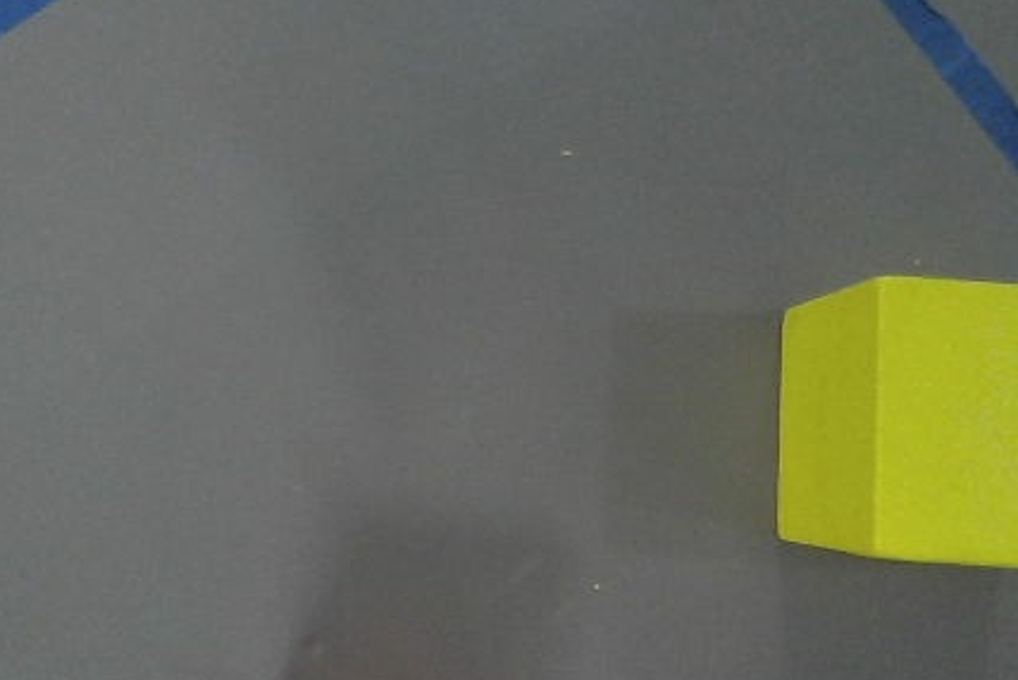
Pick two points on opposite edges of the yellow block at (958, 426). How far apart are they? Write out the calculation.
Actual size ≈ 4.9 cm
Opposite edges: (951, 560), (967, 282)
Size in pixels = √((967 − 951)² + (560 − 282)²) = 278 px
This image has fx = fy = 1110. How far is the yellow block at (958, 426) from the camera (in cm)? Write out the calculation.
Distance from the camera = focal length × actual size ÷ size in pixels = 1110 × 4.9 ÷ 278 = 19.6 cm
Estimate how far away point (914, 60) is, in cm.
26.0
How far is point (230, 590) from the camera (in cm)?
24.6
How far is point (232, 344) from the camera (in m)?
0.25
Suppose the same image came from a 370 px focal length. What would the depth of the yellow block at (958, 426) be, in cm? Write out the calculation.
Distance from the camera = focal length × actual size ÷ size in pixels = 370 × 4.9 ÷ 278 = 6.5 cm
